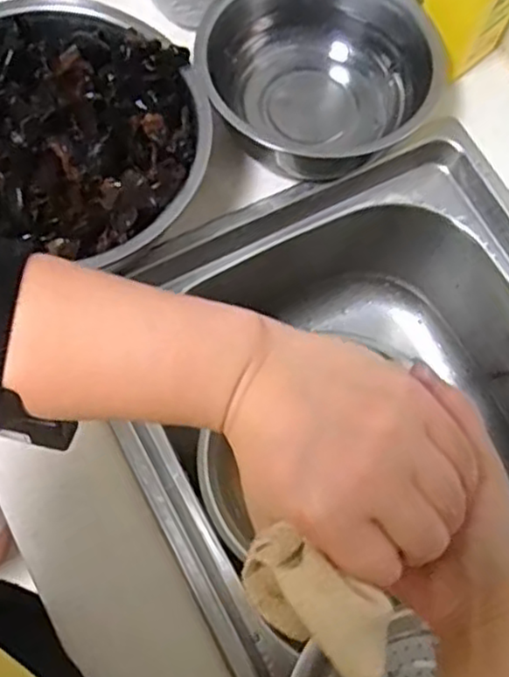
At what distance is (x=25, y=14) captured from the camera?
559 millimetres

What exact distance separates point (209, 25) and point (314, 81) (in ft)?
0.350

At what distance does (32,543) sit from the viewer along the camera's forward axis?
0.495 meters

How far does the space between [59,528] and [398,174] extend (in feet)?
1.391

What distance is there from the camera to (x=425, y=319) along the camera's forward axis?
752 mm

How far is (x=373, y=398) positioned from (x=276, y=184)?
1.271 feet

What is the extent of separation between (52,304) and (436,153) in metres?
0.475

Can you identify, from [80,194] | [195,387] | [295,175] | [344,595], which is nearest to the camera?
[344,595]

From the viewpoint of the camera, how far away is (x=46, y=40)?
0.553m

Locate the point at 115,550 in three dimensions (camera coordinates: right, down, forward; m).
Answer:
(-0.105, 0.160, 0.506)

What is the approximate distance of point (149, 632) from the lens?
1.609 ft

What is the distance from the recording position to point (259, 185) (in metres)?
0.611

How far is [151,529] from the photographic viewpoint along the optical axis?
0.511 m

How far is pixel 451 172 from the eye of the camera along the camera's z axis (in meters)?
0.630

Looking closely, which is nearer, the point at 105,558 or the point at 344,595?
the point at 344,595

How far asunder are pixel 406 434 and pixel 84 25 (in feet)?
1.528

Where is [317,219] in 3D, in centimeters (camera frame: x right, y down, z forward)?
(5.7, -10.6, 62.2)

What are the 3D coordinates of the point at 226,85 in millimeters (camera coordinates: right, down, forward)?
(-26, -226, 625)

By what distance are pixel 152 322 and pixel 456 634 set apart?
0.611 ft

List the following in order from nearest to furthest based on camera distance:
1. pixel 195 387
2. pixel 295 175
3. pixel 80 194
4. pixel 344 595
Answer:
pixel 344 595 < pixel 195 387 < pixel 80 194 < pixel 295 175

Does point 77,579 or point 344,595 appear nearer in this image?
point 344,595

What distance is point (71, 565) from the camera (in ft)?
1.638
